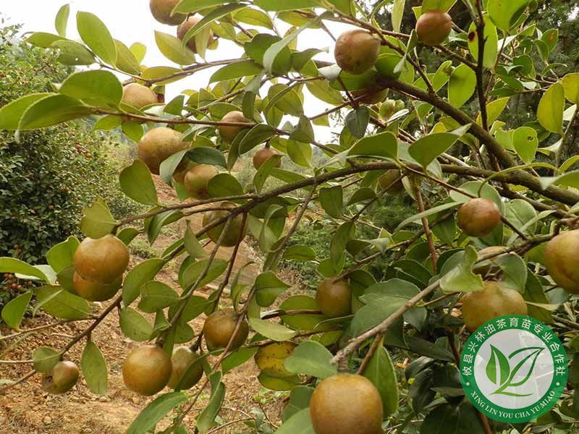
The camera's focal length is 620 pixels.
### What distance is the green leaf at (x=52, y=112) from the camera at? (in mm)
363 mm

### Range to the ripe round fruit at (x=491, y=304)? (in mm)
359 mm

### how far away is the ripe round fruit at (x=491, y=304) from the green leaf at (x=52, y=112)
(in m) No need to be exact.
0.28 m

